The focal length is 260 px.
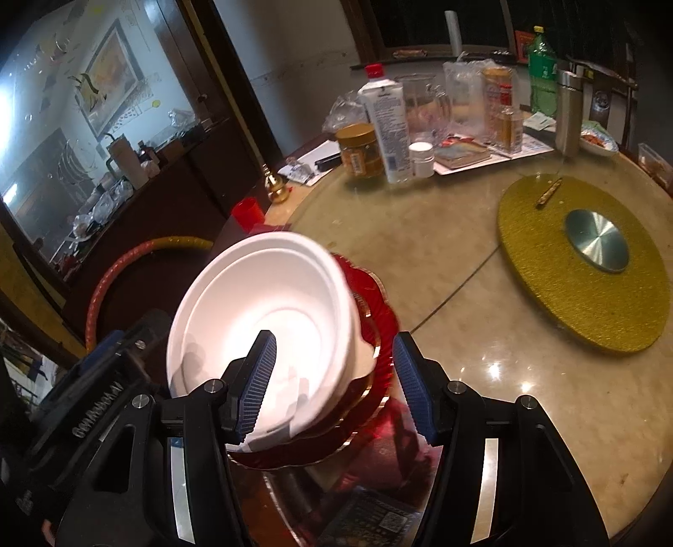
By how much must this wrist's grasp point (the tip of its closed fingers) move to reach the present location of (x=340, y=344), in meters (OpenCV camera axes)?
(0.003, 0.002, 0.010)

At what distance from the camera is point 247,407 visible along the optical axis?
0.253 ft

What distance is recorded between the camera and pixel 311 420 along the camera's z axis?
121 mm

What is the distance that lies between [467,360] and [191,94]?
66.27 inches

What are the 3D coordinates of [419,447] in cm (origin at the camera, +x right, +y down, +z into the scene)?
(7.1, 14.3, 17.2)

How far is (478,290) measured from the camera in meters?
0.261

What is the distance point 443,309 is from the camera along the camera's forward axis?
262 mm

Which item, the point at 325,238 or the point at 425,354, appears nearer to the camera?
the point at 425,354

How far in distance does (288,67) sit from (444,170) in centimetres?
156.3

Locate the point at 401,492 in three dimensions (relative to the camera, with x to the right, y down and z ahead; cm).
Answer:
(5.5, 17.6, 15.0)

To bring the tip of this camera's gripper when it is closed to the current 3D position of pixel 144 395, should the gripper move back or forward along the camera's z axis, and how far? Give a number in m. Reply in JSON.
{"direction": "back", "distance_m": 0.065}

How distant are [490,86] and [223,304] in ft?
1.764

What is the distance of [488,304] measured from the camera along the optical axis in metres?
0.247

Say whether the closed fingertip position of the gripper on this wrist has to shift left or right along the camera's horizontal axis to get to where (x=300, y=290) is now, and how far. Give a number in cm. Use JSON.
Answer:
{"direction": "left", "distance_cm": 2.6}

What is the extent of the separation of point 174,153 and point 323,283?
1210mm

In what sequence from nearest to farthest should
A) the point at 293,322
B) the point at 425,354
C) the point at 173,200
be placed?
the point at 293,322, the point at 425,354, the point at 173,200

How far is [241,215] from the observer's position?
44.8 cm

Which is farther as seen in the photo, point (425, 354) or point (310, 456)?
point (425, 354)

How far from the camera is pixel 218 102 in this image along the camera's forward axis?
44.30 inches

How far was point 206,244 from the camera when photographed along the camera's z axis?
38.48 inches

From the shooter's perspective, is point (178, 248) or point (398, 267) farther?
point (178, 248)

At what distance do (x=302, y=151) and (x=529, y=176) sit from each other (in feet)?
1.837

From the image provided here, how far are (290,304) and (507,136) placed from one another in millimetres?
476

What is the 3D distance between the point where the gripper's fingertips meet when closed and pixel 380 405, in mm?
62

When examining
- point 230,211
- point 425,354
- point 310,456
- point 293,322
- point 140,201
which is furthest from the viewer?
point 230,211

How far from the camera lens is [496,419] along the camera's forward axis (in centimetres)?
6.2

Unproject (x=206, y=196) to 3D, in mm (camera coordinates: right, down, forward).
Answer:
(-630, -390, 1138)
